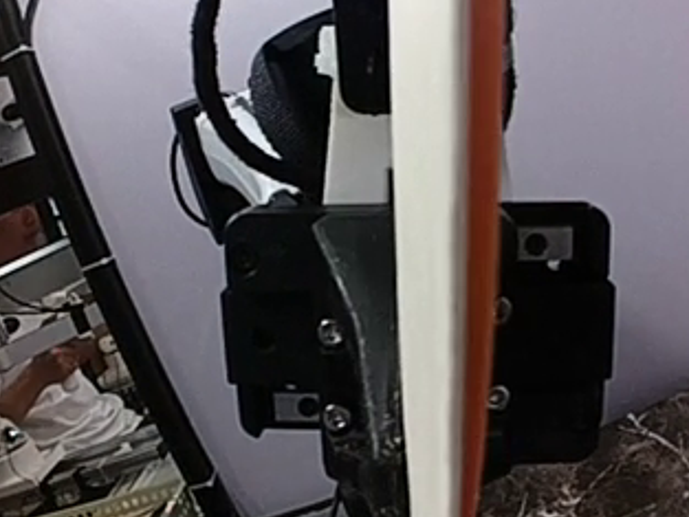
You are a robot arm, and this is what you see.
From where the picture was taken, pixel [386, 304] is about 14.9 cm away.
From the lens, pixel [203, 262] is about 81.7 cm away.
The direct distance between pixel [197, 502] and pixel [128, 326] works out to 22.3 cm.
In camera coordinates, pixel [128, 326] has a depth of 82.5 cm.
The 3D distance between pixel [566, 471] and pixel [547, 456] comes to 57.1 cm.
